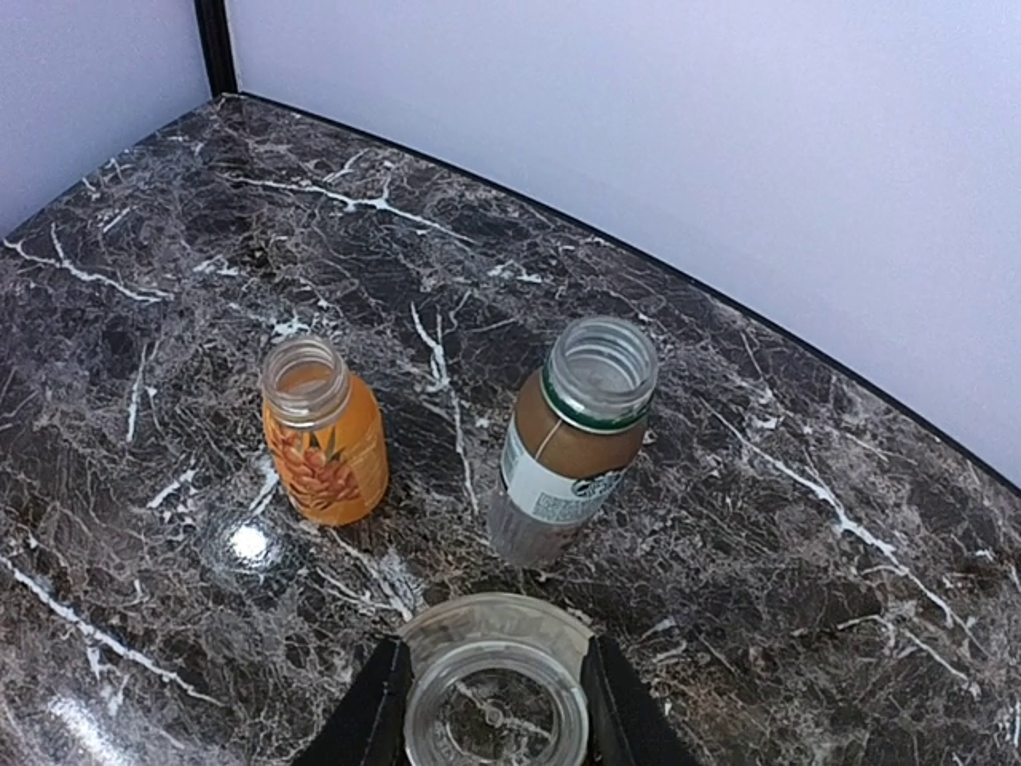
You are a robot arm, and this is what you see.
To help someone find the short orange bottle seen at x=324, y=434, should I tell them to look right of the brownish bottle seen at x=571, y=439 in the image?
no

In which direction, leftward or rightward from the camera, would a sideways sweep of the short orange bottle seen at x=324, y=434 bring it into contact with the brownish bottle seen at x=571, y=439?
rightward

